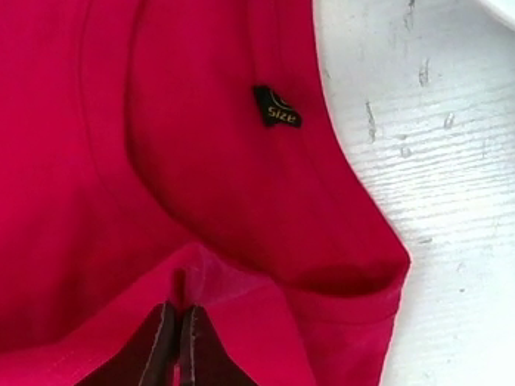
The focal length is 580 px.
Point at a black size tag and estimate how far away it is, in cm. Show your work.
Location: (273, 108)
Opposite edges: (254, 94), (289, 126)
Size in the image = √((289 − 254)² + (126 − 94)²) = 47 px
True size ≈ 1.8 cm
Distance from the camera = focal length × true size / size in the image = 580 × 1.8 / 47 = 22.2 cm
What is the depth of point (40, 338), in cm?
29.5
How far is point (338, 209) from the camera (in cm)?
23.2
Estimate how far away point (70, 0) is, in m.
0.218
